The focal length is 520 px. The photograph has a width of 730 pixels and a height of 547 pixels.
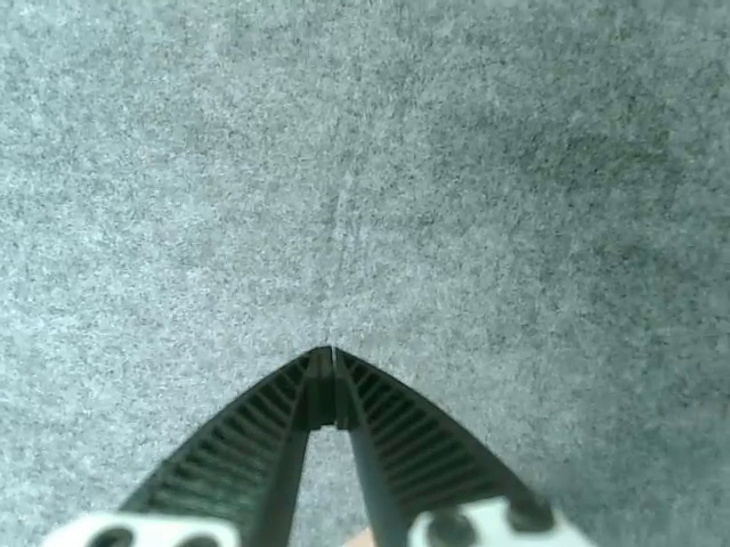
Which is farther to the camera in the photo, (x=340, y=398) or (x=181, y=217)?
(x=181, y=217)

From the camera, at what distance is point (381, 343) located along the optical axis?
0.732 ft

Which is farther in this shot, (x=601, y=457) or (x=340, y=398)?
(x=601, y=457)

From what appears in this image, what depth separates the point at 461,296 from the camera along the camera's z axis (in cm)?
22.5

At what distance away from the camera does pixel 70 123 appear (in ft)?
0.625

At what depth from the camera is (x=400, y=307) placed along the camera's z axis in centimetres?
22.4

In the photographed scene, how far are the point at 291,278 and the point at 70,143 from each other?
0.314ft

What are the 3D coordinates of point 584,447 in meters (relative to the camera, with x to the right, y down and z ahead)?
(0.108, 0.084, 0.246)

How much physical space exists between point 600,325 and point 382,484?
17.5cm

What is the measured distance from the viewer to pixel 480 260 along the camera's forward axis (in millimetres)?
220

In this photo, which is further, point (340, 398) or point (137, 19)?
point (137, 19)

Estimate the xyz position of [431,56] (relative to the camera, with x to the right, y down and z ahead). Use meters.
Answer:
(0.029, -0.080, 0.195)

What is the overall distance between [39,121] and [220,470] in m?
0.163

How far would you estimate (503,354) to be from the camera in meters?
0.234

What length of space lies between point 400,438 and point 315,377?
0.093 feet

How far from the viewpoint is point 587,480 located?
9.76 inches

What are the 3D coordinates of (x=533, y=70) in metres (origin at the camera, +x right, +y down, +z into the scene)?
(0.066, -0.075, 0.195)

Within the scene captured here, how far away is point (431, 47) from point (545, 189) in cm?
7.2

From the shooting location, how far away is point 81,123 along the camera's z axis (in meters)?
0.191

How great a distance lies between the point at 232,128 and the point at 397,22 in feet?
0.238

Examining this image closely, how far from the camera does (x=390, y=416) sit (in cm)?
10.4
